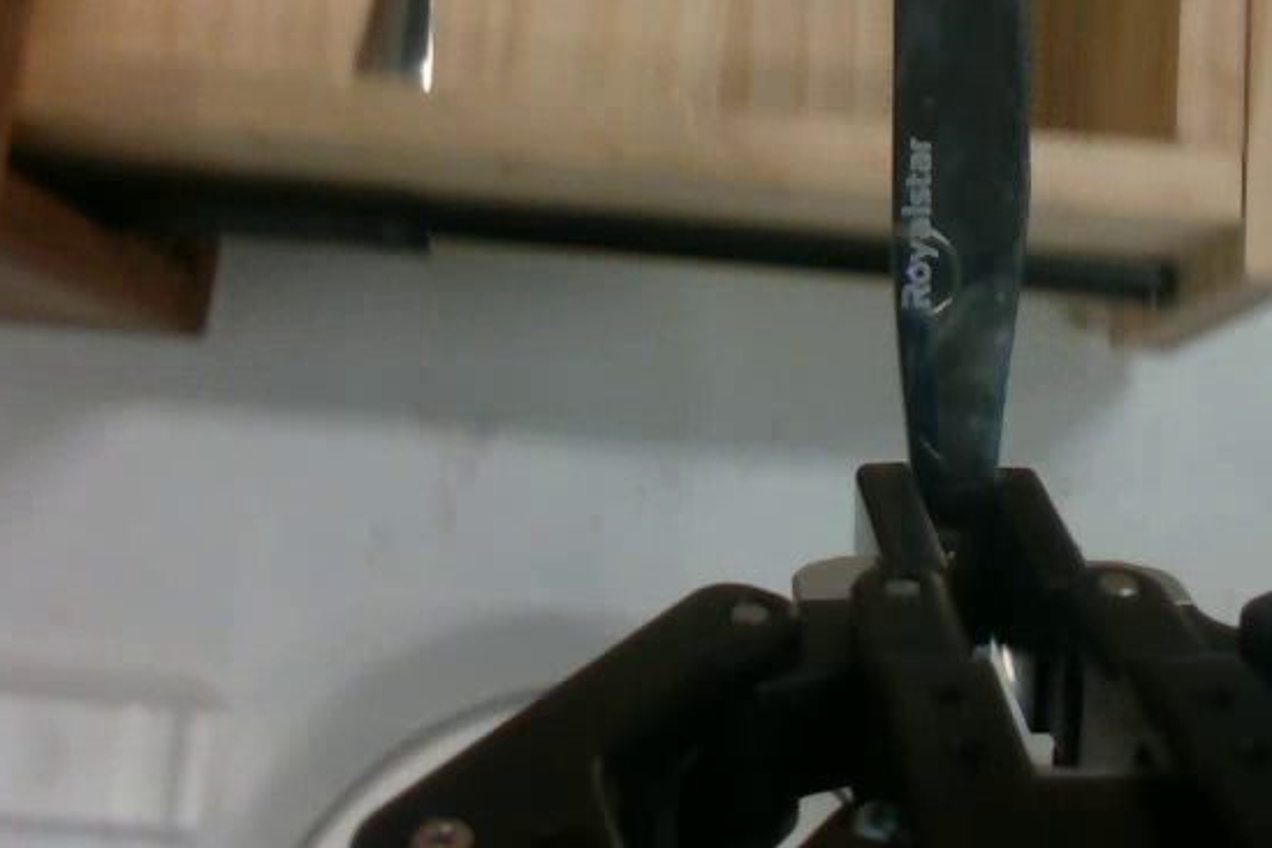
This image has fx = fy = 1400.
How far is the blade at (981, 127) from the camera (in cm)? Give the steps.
Real size: about 1.6 cm
Endpoints: (896, 127), (1028, 128)
Size in the image = sqrt((1028 - 896)^2 + (128 - 127)^2) = 132 px
Depth = focal length * real size / size in the image = 1400 * 1.6 / 132 = 17.0 cm
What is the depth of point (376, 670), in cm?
37.5
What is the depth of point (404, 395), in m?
0.39
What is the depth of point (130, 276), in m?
0.34
